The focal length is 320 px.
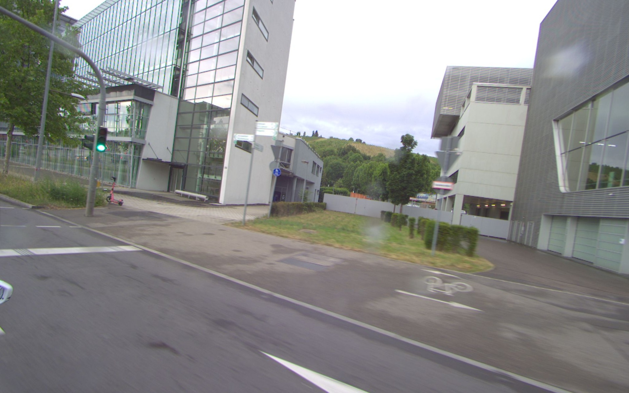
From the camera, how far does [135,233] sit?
9.21 m

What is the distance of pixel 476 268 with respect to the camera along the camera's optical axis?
937 cm

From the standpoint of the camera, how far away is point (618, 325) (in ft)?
18.0

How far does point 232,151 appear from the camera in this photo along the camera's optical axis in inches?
1030

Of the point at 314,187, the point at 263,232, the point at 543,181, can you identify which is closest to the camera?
the point at 263,232

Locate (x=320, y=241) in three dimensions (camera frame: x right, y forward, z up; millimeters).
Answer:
(170, 10971, -1169)

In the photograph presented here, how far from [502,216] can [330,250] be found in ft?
137

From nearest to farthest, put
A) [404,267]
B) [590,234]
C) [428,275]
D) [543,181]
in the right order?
[428,275], [404,267], [590,234], [543,181]

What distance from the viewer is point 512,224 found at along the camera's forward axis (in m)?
36.1

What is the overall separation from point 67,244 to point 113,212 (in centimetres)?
664

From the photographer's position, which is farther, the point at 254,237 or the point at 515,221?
the point at 515,221

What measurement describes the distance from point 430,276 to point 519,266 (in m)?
7.59

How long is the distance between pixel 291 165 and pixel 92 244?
37799 mm

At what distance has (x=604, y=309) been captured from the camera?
6.27 metres

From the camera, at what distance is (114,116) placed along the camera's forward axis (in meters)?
30.2

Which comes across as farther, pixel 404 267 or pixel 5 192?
pixel 5 192

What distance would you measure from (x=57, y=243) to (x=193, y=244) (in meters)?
2.82

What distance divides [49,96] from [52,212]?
927cm

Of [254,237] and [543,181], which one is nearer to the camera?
[254,237]

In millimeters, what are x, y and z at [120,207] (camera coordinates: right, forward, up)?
(-8850, 14606, -80)

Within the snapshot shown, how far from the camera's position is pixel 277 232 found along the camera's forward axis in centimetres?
1168

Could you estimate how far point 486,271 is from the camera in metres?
9.23

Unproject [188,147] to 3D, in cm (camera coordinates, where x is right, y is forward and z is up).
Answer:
(-1296, 3279, 560)
